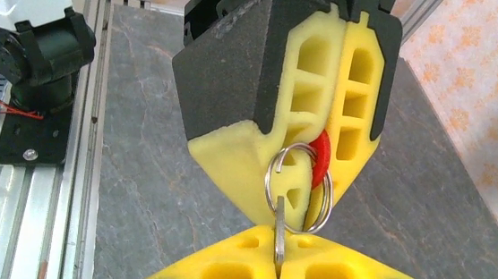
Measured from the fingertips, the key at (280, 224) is 12 mm away.
